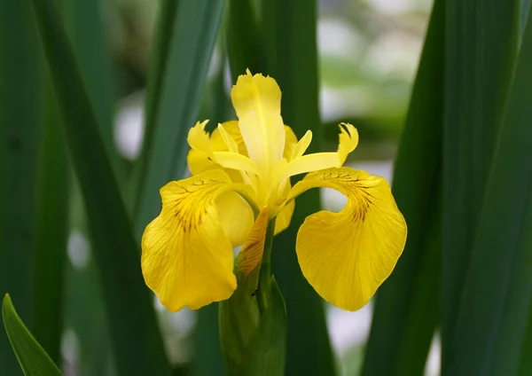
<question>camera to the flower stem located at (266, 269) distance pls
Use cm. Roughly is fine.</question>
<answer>Around 29 centimeters.</answer>
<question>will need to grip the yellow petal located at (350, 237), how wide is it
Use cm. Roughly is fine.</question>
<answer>I'd put it at 3 centimeters.</answer>
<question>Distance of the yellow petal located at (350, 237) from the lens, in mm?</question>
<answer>The yellow petal located at (350, 237) sits about 284 millimeters away.</answer>
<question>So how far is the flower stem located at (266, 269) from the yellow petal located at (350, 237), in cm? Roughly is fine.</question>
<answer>Roughly 3 centimeters in a straight line.</answer>
